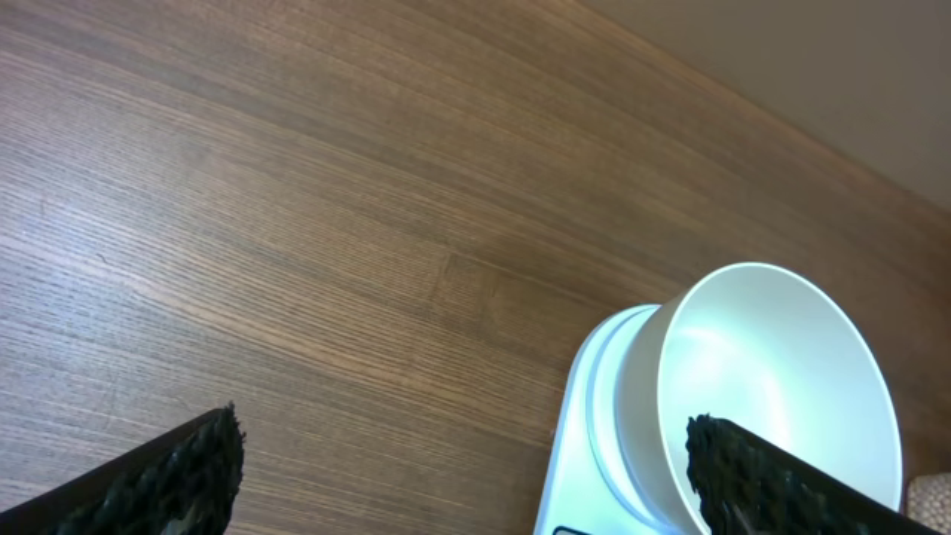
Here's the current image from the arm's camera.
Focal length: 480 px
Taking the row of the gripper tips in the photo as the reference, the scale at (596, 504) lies below it.
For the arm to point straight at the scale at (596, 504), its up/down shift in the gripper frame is 18.1 centimetres down.
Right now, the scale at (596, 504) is 23.2 centimetres from the gripper tips.
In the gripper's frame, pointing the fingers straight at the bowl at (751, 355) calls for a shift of 18.8 centimetres to the right and 12.5 centimetres down.
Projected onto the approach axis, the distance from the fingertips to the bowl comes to 19.7 centimetres.
